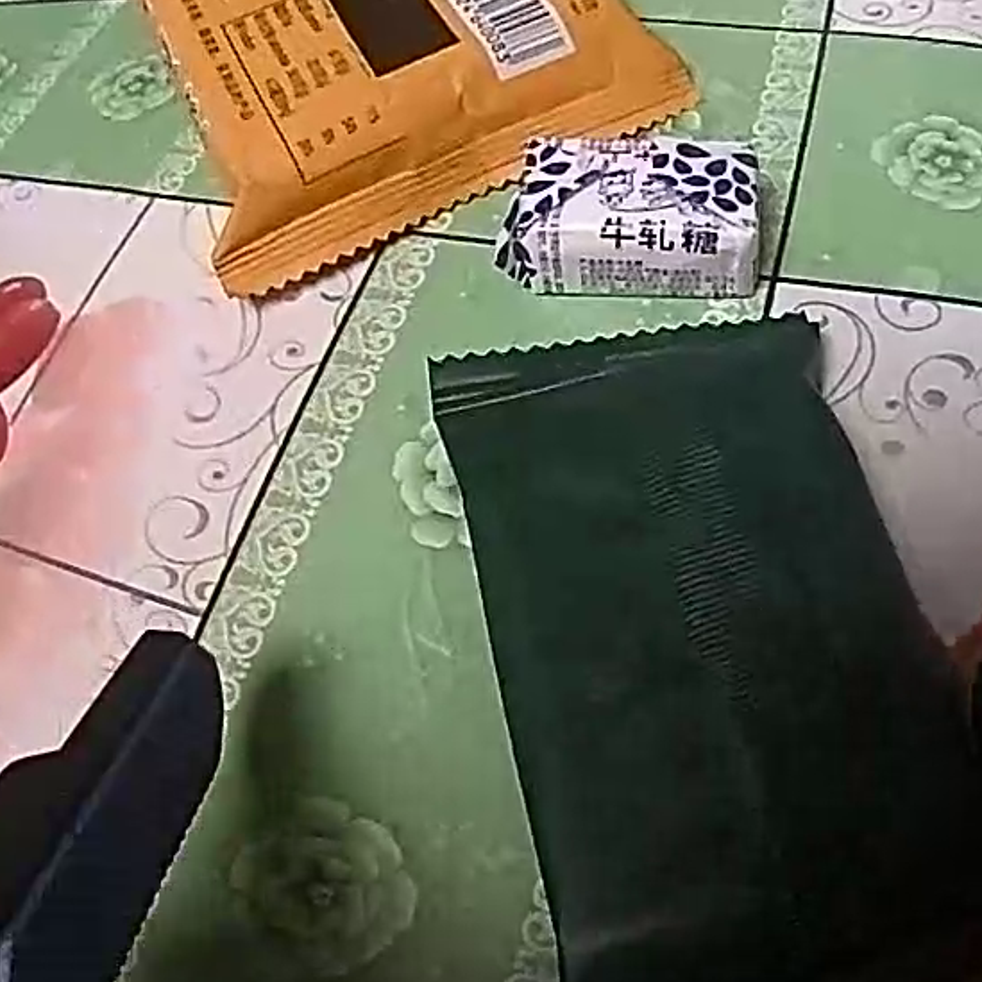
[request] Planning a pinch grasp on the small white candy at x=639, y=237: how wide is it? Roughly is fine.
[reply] 2 cm
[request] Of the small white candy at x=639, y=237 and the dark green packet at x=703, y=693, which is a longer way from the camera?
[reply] the small white candy
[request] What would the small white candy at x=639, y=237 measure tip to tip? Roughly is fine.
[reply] 4 cm
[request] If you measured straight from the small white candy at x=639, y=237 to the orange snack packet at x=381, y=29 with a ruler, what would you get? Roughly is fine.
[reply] 6 cm
